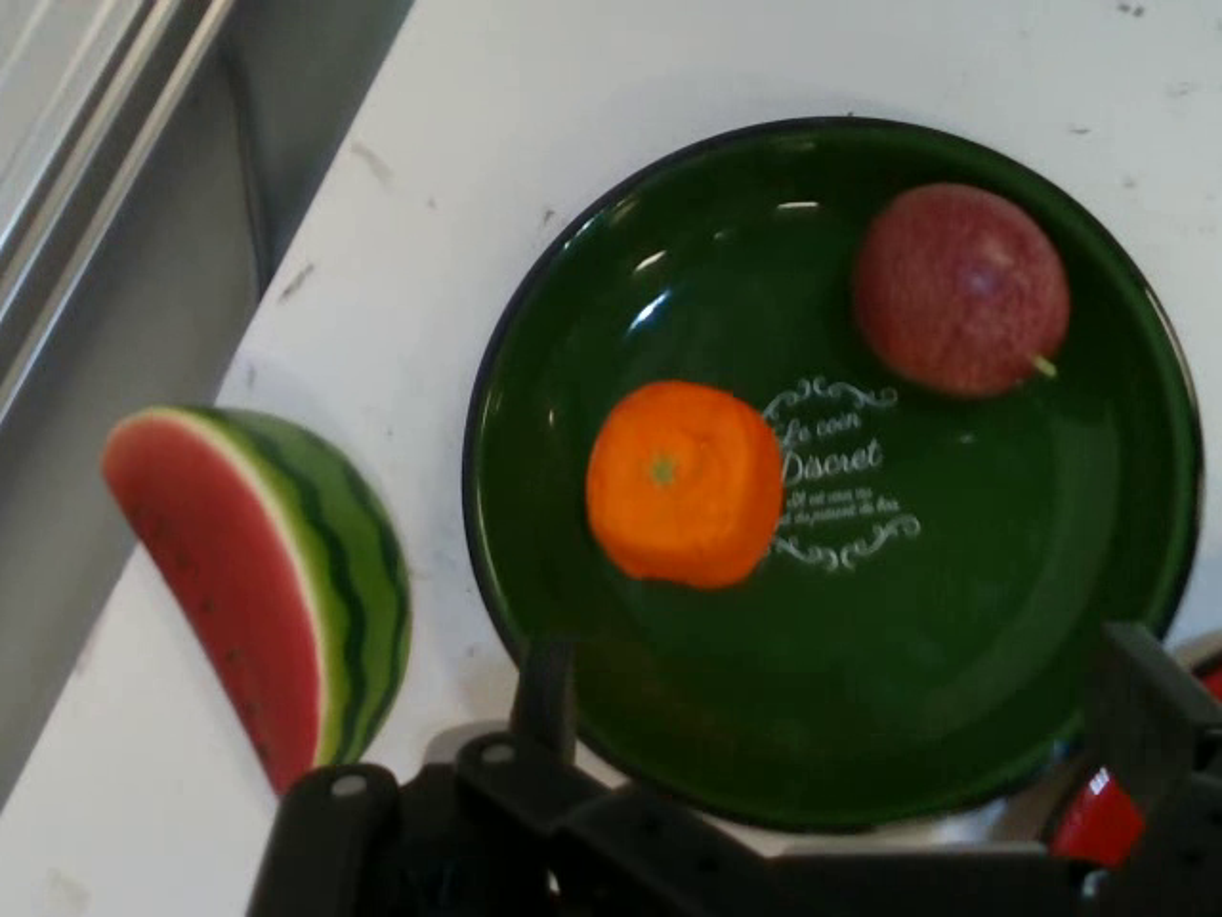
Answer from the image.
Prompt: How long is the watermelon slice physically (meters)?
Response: 0.124

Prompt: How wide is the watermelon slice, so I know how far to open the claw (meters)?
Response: 0.076

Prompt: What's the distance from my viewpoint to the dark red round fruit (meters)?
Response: 0.336

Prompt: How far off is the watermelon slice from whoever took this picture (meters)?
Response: 0.367

